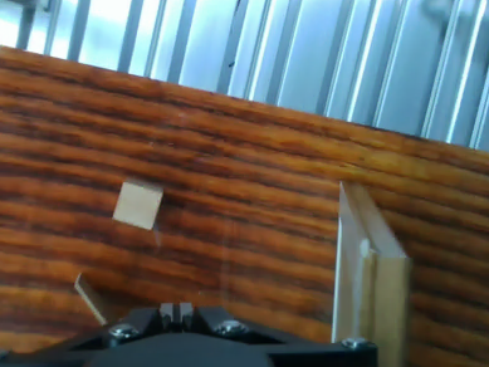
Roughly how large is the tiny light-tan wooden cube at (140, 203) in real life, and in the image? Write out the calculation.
Actual span ≈ 3.1 cm
Edge pixels: (118, 197), (158, 209)
Apparent span = √((158 - 118)² + (209 - 197)²) = 42 px
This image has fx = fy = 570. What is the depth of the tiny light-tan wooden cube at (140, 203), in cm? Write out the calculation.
Distance from the camera = focal length × actual span / apparent span = 570 × 3.1 / 42 = 42.1 cm
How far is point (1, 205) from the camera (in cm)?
44.8
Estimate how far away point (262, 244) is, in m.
0.454
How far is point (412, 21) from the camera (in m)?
0.446
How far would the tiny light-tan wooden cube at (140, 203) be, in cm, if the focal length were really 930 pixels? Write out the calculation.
Distance from the camera = focal length × actual span / apparent span = 930 × 3.1 / 42 = 68.6 cm
